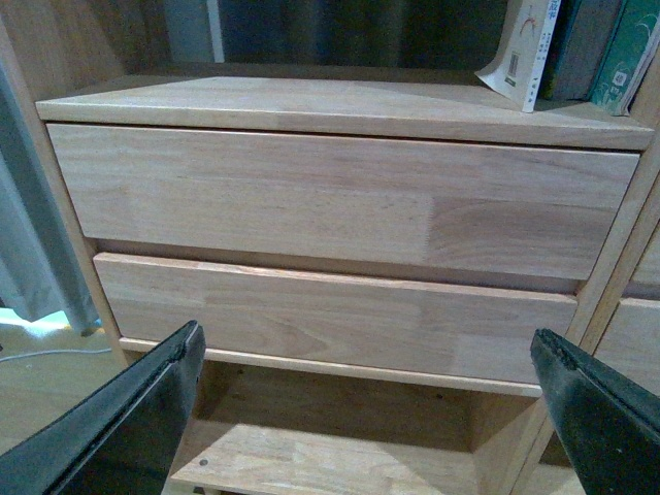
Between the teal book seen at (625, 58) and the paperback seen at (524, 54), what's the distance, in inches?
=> Estimated: 3.3 in.
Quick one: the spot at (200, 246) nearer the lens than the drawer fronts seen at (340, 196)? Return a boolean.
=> False
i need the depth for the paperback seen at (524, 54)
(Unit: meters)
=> Close to 0.382 m.
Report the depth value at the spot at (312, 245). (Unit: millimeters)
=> The depth is 434 mm.
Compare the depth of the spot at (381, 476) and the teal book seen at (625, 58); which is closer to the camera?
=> The teal book seen at (625, 58), it seems.
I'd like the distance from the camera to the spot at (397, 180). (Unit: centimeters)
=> Looks like 38.1 cm.
